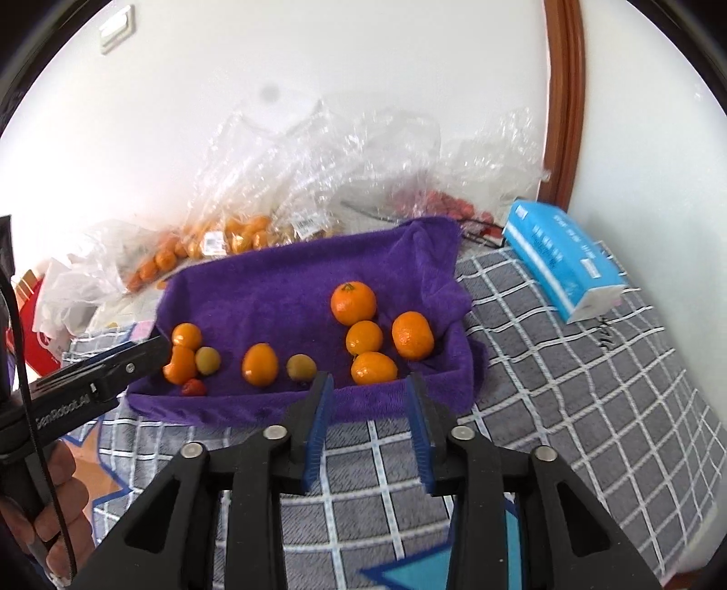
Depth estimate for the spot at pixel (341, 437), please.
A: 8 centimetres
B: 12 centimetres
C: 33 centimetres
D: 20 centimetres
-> D
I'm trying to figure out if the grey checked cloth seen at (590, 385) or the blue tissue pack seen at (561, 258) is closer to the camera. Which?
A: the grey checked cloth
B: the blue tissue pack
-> A
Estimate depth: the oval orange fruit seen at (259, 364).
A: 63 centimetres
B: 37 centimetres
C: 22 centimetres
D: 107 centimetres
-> C
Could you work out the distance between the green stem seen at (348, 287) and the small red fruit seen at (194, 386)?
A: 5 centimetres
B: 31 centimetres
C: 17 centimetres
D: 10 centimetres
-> C
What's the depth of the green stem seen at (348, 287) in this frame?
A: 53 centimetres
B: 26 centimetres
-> B
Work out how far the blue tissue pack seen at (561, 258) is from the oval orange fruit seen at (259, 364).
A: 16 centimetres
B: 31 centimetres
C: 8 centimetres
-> B
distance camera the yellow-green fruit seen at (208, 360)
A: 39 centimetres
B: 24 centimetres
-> B
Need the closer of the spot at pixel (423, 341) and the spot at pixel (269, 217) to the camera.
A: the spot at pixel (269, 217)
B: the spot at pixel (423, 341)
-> B
